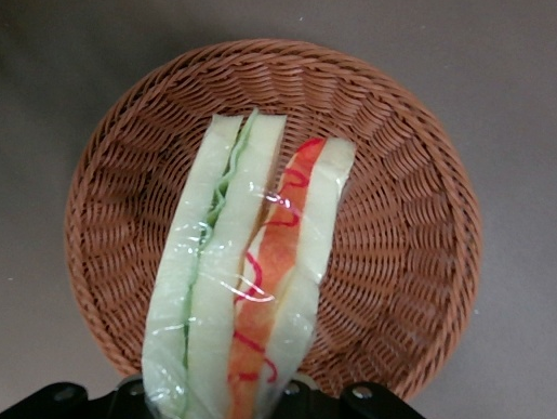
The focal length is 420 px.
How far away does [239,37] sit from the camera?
1.072 feet

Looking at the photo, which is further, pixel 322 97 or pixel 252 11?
pixel 252 11

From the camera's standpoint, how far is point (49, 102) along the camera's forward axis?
1.141 ft

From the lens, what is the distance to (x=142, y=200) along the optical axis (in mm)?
340

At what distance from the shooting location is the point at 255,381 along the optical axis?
0.361 ft

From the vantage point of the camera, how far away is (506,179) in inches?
12.91

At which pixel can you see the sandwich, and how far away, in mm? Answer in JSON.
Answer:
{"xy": [269, 269], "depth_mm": 121}

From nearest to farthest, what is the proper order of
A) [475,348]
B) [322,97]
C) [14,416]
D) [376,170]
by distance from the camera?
[14,416] → [322,97] → [376,170] → [475,348]

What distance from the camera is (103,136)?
294mm

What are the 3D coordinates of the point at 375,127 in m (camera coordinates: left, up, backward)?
(-0.068, 0.058, -0.300)

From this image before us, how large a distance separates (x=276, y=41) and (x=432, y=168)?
132mm

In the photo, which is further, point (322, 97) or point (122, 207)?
point (122, 207)

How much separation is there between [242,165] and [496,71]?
0.265m

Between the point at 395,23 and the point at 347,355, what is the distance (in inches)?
10.20

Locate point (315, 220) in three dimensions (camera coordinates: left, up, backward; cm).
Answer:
(-1.1, -0.3, -12.9)

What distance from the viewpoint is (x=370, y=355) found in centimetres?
32.9

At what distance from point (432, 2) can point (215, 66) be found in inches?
6.50

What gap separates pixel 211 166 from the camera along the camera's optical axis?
0.435 feet
